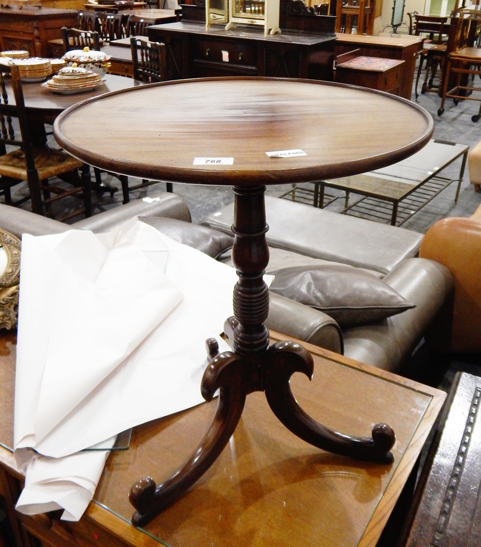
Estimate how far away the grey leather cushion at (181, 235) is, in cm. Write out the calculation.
Edges: (141, 216), (222, 253)
True size ≈ 28.9 cm
Size in the image = √((222 − 141)² + (253 − 216)²) = 89 px
Focal length ≈ 520 px
Depth = focal length × true size / size in the image = 520 × 28.9 / 89 = 168.9 cm
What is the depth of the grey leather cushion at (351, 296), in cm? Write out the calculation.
Edges: (270, 272), (415, 306)
True size ≈ 37.2 cm
Size in the image = √((415 − 270)² + (306 − 272)²) = 149 px
Depth = focal length × true size / size in the image = 520 × 37.2 / 149 = 129.8 cm
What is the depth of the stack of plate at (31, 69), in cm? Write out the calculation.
Edges: (10, 64), (50, 60)
True size ≈ 24.7 cm
Size in the image = √((50 − 10)² + (64 − 60)²) = 40 px
Depth = focal length × true size / size in the image = 520 × 24.7 / 40 = 321.1 cm
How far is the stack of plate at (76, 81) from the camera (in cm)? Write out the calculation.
Edges: (42, 83), (101, 83)
True size ≈ 32.9 cm
Size in the image = 101 − 42 = 59 px
Depth = focal length × true size / size in the image = 520 × 32.9 / 59 = 290.0 cm
